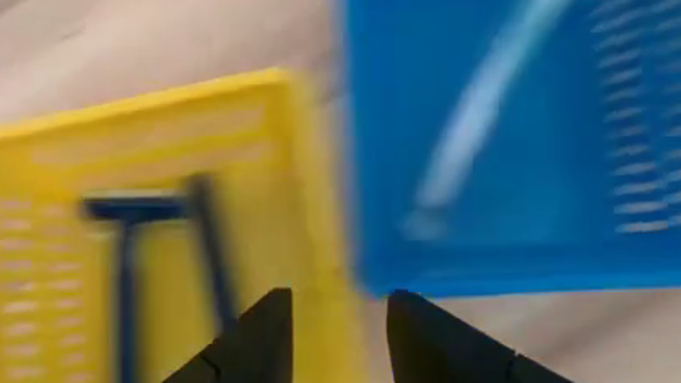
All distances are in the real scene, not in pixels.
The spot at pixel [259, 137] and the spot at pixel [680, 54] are 14 cm apart.
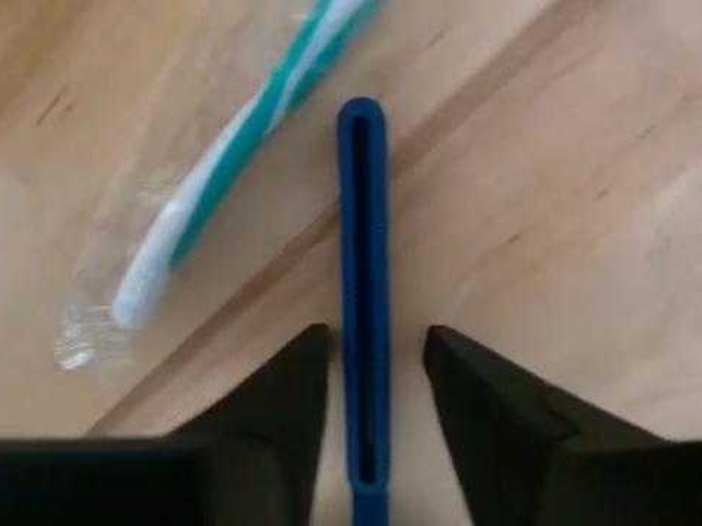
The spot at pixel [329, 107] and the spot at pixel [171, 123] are 3 cm apart.
